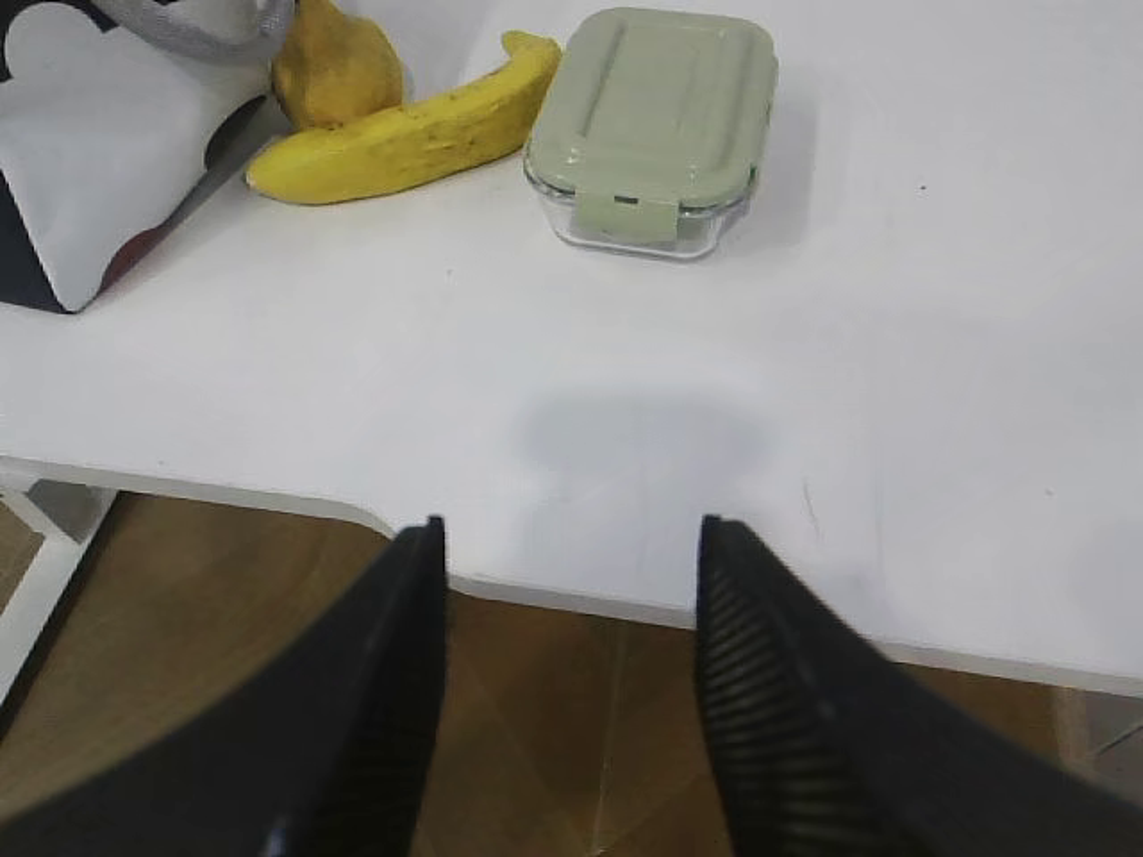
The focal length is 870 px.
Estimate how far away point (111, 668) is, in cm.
111.0
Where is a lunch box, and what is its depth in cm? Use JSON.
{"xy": [659, 122], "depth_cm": 38.5}
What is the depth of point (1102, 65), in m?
0.504
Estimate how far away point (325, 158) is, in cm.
42.4
